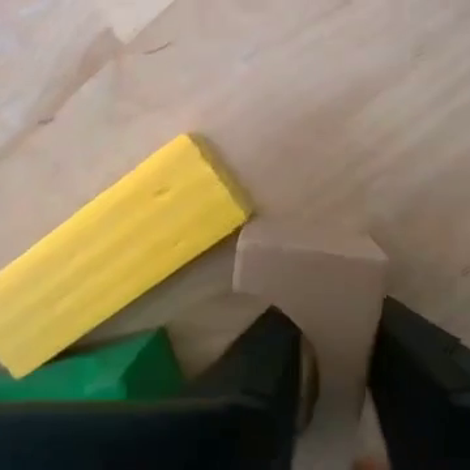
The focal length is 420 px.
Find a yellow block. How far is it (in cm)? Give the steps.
Location: (172, 208)
Opposite edges: (71, 216), (132, 298)
Span in pixels = sqrt((132 - 71)^2 + (298 - 216)^2) = 102 px
Actual span ≈ 2.3 cm
Distance = focal length * actual span / span in pixels = 420 * 2.3 / 102 = 9.5 cm
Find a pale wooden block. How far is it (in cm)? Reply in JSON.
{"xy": [312, 268], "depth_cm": 8.4}
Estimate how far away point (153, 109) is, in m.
0.104
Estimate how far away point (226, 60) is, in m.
0.101
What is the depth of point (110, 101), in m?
0.103
